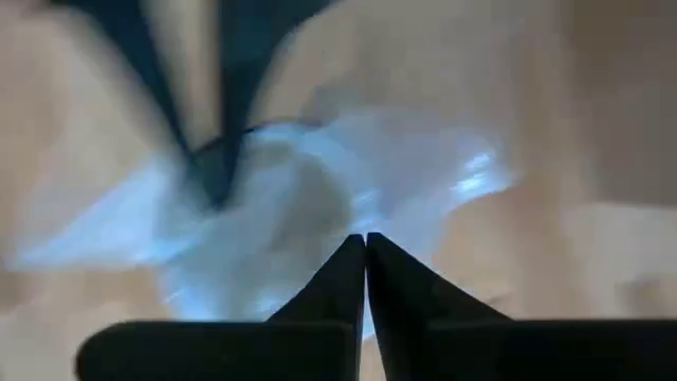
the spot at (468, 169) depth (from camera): 25 cm
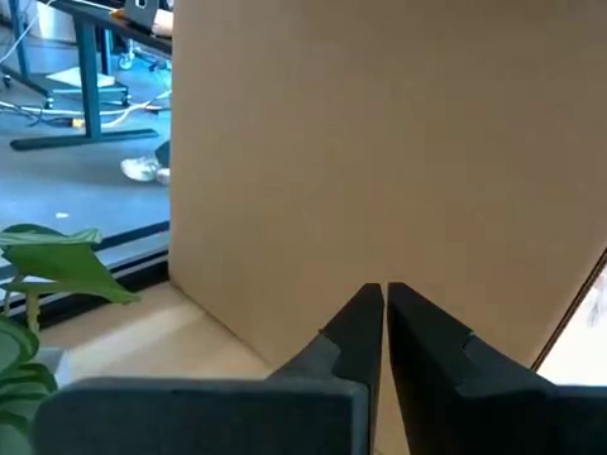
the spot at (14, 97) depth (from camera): 246 cm
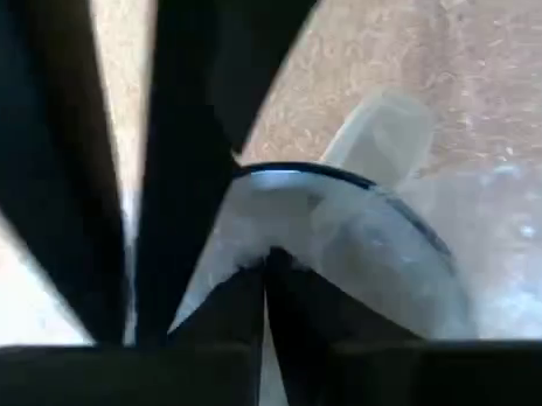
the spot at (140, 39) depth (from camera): 19 cm
